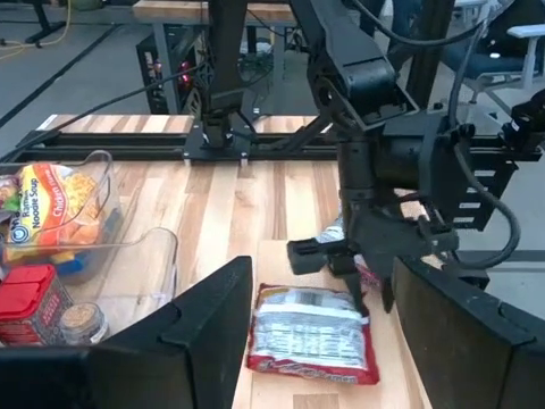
Can you tell how far the spot at pixel (233, 164) is from the camera?
Options: 26.5 centimetres | 72.0 centimetres | 43.7 centimetres | 16.1 centimetres
72.0 centimetres
From the camera, how far is the spot at pixel (144, 124)?
Options: 84.3 centimetres | 46.3 centimetres
84.3 centimetres
Find the distance between the spot at pixel (239, 127) and the camera.
Options: 155.5 centimetres | 107.9 centimetres | 74.9 centimetres | 224.1 centimetres
74.9 centimetres
What's the depth of the spot at pixel (206, 85) in this frame?
Options: 62.7 centimetres | 34.7 centimetres
62.7 centimetres
